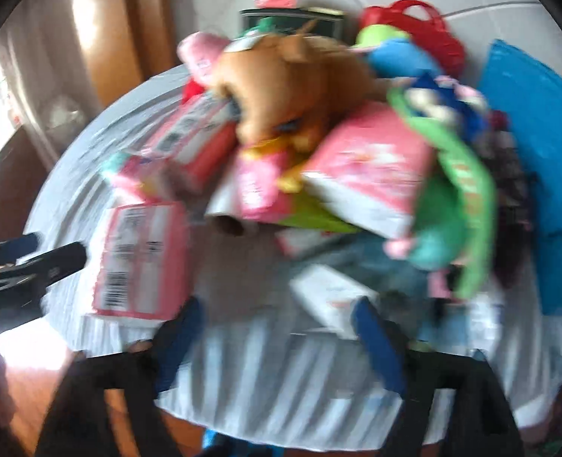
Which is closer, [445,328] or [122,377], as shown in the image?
[122,377]

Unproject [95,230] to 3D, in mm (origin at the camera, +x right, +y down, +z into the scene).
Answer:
(-246, 2, 235)

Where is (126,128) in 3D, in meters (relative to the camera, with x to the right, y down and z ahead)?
(-0.305, -0.199, 0.352)

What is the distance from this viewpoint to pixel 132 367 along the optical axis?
0.058m

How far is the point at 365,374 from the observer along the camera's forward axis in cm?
16.3

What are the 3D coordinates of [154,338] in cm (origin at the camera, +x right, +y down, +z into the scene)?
(-5.3, 4.5, 7.8)

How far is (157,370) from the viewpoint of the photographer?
6.5 cm

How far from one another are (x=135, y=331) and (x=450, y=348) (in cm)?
31.3

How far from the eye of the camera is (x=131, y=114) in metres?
0.375

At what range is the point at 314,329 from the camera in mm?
187

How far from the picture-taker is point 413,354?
0.072m

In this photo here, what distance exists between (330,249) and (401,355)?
145 millimetres

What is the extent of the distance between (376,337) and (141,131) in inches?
17.89

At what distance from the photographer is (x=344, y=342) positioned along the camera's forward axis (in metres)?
0.178

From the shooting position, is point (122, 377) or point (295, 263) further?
point (295, 263)

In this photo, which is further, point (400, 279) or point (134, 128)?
point (134, 128)

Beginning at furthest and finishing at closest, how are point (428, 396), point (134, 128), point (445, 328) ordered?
point (134, 128)
point (445, 328)
point (428, 396)

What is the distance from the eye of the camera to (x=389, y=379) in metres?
0.070

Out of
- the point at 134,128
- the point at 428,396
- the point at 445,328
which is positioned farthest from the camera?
the point at 134,128

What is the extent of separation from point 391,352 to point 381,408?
136 millimetres

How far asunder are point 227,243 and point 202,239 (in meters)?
0.028

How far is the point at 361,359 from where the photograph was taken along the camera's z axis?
0.170m

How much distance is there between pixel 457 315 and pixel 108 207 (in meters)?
0.441
